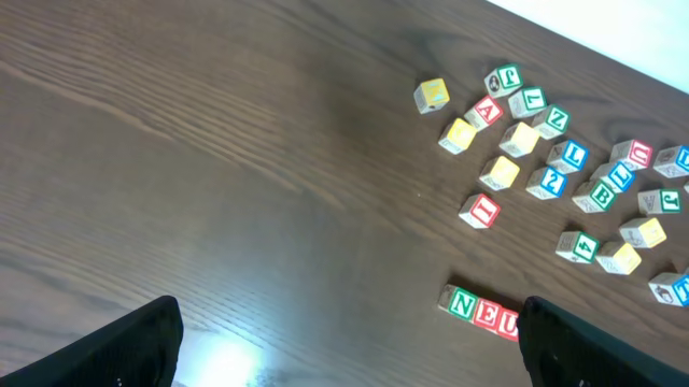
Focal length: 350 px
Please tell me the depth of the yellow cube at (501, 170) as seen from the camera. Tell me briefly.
Roughly 425 mm.
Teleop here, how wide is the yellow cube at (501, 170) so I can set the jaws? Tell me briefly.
Somewhere near 37 mm.
